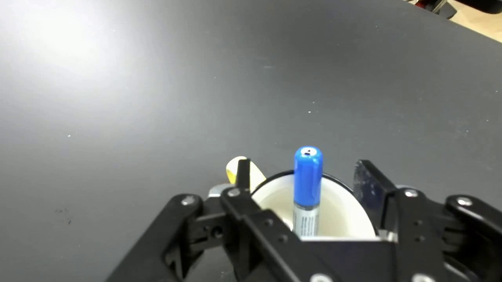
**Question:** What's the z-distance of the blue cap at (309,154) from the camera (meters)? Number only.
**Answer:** 0.155

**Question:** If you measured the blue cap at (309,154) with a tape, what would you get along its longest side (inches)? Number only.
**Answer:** 1.3

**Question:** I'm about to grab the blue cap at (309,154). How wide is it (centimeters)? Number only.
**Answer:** 1.5

